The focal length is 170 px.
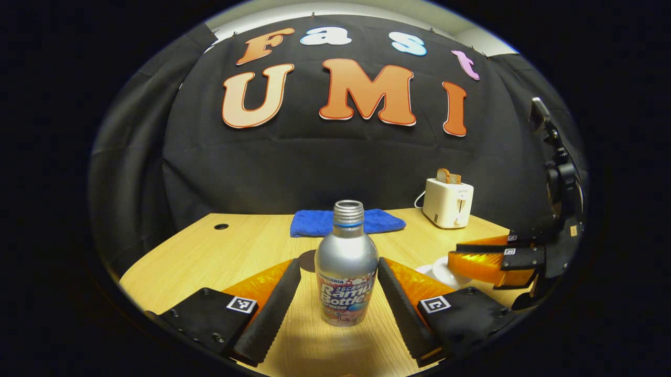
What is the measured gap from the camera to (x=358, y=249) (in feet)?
0.383

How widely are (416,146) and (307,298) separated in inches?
24.35

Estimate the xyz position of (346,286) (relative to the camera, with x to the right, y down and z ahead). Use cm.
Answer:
(0.8, 8.4, 11.1)

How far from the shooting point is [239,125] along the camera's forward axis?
44.8cm

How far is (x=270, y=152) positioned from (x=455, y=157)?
74.5cm

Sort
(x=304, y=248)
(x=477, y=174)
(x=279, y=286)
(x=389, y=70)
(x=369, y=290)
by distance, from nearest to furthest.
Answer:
(x=279, y=286) → (x=369, y=290) → (x=304, y=248) → (x=389, y=70) → (x=477, y=174)

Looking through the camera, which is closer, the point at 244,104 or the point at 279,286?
the point at 279,286

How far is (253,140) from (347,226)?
0.497 metres

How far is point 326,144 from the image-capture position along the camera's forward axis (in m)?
0.513

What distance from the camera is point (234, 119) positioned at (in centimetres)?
44.0

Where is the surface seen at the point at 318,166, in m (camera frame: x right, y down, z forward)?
(-0.054, -0.093, 0.529)

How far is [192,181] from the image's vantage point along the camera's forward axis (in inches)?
18.30

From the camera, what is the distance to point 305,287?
0.707 feet

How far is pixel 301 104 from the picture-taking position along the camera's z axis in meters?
0.461

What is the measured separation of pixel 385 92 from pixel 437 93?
26.8 centimetres

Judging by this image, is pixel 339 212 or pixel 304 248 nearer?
pixel 339 212

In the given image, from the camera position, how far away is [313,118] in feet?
1.578

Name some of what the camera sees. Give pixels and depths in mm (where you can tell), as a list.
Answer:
- wooden desk (241, 248): 312 mm
- silver bottle (346, 264): 110 mm
- white cup (439, 273)
